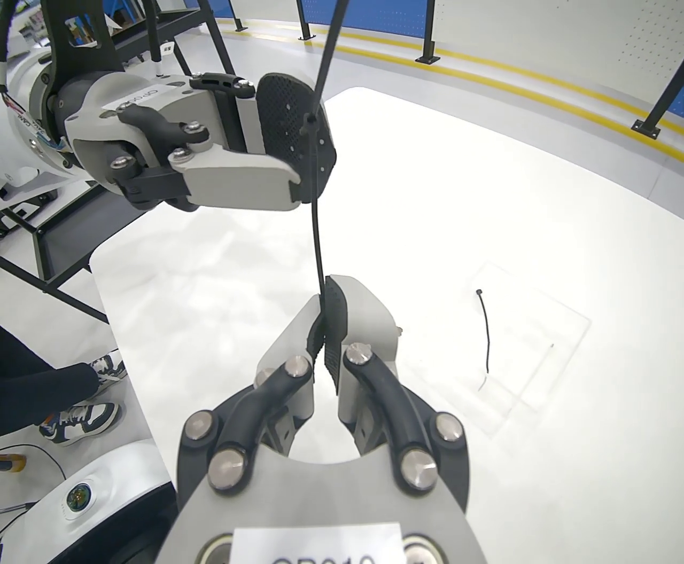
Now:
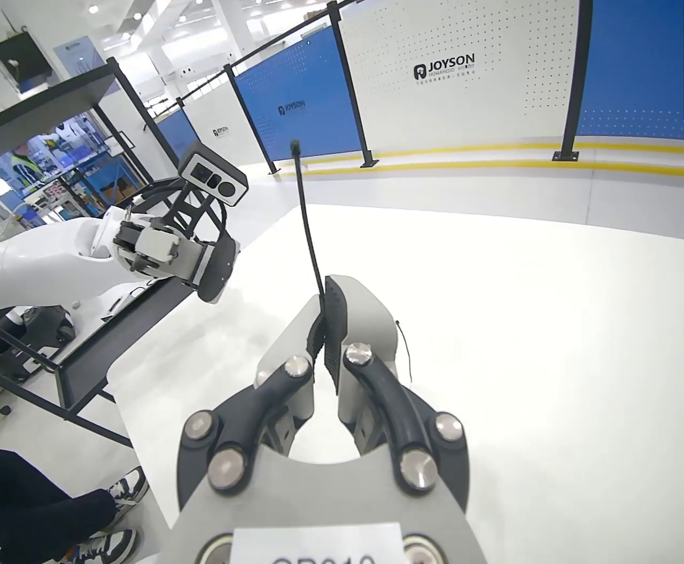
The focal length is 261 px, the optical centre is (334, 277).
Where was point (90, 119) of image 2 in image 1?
out of view
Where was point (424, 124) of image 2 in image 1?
[507, 30]
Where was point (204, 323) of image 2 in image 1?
[214, 226]
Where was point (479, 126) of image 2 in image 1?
[570, 57]
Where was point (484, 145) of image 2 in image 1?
[566, 81]
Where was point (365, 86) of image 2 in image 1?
out of view
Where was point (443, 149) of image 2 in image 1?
[517, 70]
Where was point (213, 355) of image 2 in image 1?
[225, 273]
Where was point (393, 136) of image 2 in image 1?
[463, 35]
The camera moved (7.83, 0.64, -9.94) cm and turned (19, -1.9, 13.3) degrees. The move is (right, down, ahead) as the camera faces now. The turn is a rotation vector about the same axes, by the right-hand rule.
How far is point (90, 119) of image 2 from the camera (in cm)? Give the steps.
In image 1: out of view, so can't triangulate
Estimated depth ~ 272.4 cm
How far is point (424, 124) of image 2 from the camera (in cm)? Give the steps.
In image 1: (507, 30)
Lens distortion: too large to triangulate
Estimated depth ~ 162.8 cm
